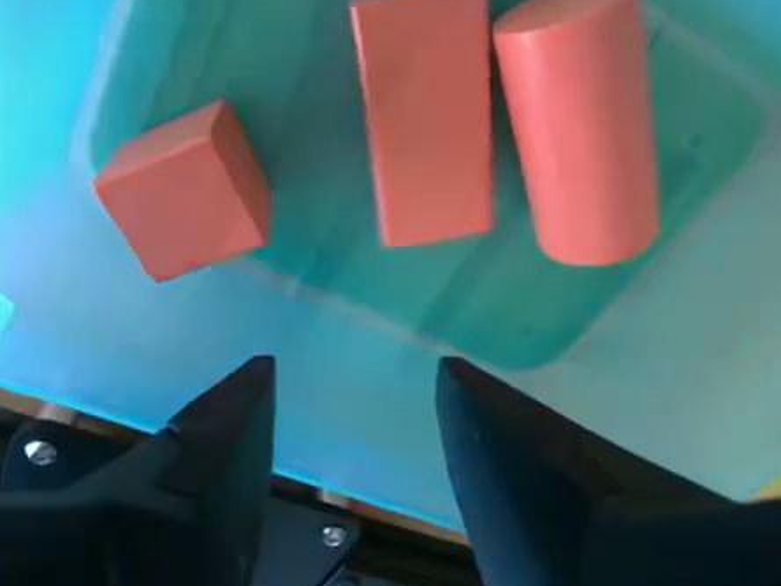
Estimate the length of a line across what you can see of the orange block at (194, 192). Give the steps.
True size ≈ 3.8 cm
Endpoints: (120, 226), (257, 165)
Size in the image = √((257 - 120)² + (226 - 165)²) = 150 px
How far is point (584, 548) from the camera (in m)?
0.061
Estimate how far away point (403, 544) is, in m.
0.244
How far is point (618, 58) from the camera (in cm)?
12.0
